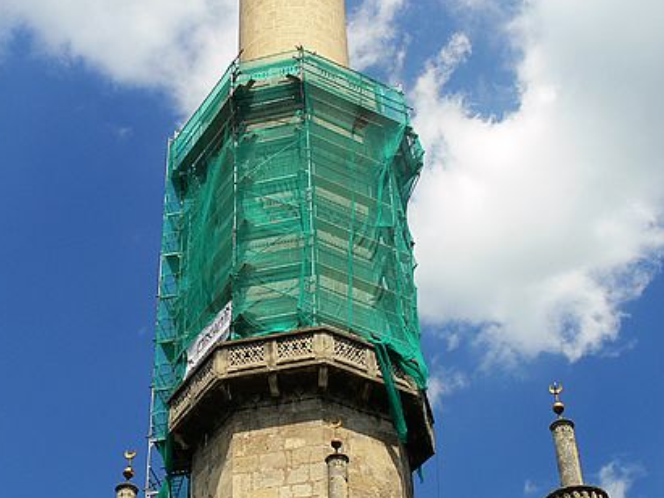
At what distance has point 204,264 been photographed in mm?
39745

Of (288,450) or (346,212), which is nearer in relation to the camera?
(288,450)

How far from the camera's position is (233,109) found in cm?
4064

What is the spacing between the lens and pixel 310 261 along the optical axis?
121 ft

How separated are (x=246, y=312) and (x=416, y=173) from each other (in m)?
9.76

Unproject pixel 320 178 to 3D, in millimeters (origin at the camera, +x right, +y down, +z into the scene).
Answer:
(-370, -2215, 39455)

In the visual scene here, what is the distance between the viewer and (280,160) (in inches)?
1562

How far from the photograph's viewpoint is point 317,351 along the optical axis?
33986mm

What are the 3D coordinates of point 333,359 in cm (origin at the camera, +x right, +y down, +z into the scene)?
(3, 301, 3395)

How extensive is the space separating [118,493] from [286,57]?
58.6ft

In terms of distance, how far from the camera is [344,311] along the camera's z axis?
3678 cm

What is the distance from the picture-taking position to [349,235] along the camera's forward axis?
38.6 meters

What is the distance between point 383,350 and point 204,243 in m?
7.65

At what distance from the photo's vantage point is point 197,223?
1615 inches

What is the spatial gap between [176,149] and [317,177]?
7.18 m

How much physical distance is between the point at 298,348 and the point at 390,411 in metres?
3.26

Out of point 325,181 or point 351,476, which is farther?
point 325,181

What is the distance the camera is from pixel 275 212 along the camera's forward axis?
3849 cm

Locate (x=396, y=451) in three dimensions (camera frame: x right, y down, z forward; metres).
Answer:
(1.77, 5.58, 34.50)

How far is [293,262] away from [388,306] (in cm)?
330

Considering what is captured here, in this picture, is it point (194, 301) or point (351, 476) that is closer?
point (351, 476)
